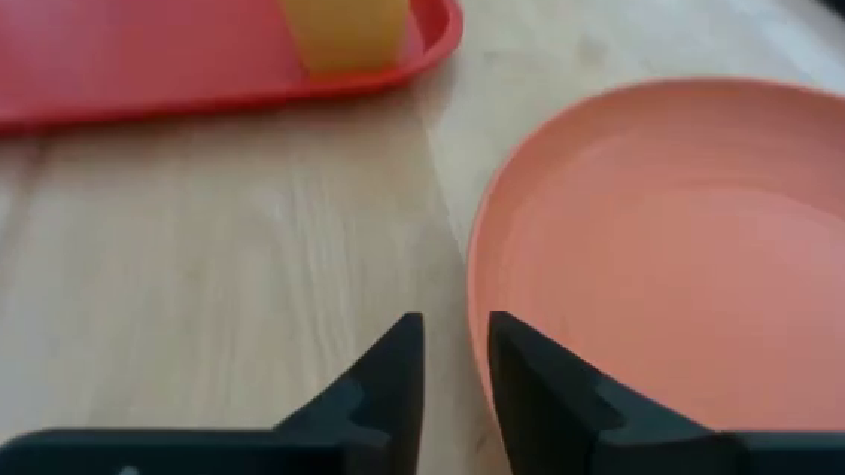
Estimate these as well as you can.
To bring the fingertips to the tray at (58, 49), the gripper must move 21 centimeters to the left, 7 centimeters up and 20 centimeters forward.
